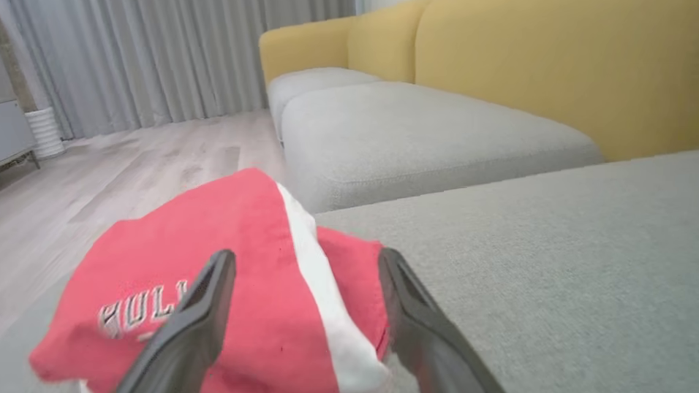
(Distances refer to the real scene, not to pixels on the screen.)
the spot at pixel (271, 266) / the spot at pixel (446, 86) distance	132.4 centimeters
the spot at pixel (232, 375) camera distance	15.7 centimeters
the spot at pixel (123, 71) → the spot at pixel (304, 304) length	370.7 centimeters
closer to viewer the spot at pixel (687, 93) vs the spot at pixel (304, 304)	the spot at pixel (304, 304)
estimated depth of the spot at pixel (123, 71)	306.8 centimeters
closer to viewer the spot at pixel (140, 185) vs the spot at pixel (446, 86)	the spot at pixel (446, 86)
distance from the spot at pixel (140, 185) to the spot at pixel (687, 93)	193.4 centimeters
